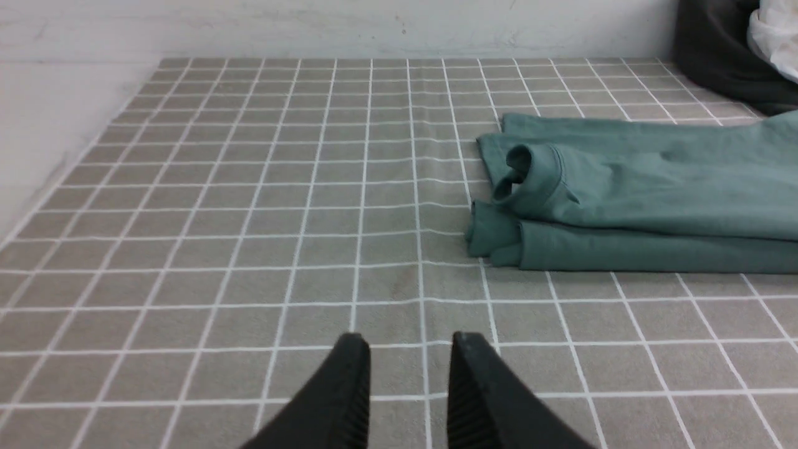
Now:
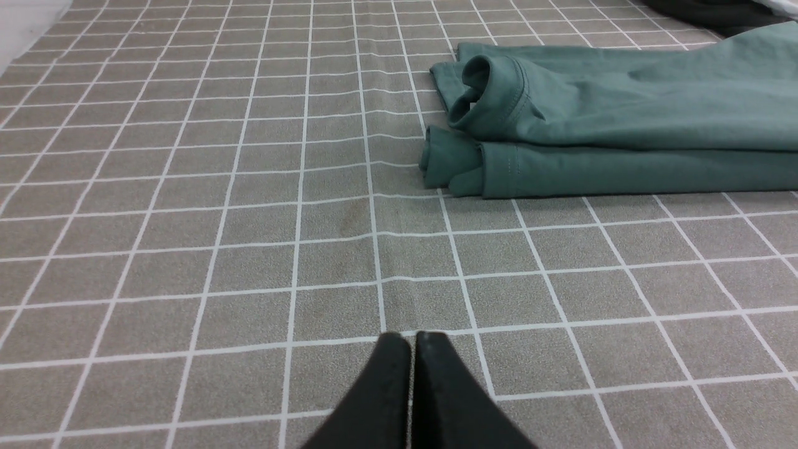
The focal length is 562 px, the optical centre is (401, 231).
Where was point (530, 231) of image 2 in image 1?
[560, 303]
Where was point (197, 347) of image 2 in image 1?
[268, 395]
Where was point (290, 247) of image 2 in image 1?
[348, 307]
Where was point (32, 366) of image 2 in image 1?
[136, 404]
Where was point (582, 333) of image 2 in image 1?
[601, 403]
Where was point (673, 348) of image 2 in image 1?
[683, 423]
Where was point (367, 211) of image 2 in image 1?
[416, 276]
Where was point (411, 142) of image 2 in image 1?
[457, 210]
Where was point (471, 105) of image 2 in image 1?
[513, 186]
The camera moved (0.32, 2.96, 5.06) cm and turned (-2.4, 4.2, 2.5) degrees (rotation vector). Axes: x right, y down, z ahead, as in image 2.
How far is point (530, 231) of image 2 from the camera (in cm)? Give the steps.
Same point in image 1: (560, 303)
Lens distortion: small
Corrected for the turn = (560, 303) rotated by (2.4, -4.2, -2.5) degrees = (518, 272)
Parallax in y = 272 - 231 = 41 px
Pixels from centre = 272 - 231 = 41 px
Depth = (focal length × move down - pixels from centre × move ahead) / parallax = (562 × 2.96 - 41 × 5.06) / 41 = (1663.52 - 207.46) / 41 = 1456.06 / 41 = 35.5 cm
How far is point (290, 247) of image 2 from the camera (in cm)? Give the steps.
Same point in image 1: (348, 307)
Lens distortion: small
Corrected for the turn = (348, 307) rotated by (2.4, -4.2, -2.5) degrees = (309, 287)
Parallax in y = 287 - 247 = 40 px
Pixels from centre = 287 - 231 = 56 px
Depth = (focal length × move down - pixels from centre × move ahead) / parallax = (562 × 2.96 - 56 × 5.06) / 40 = (1663.52 - 283.36) / 40 = 1380.16 / 40 = 34.5 cm
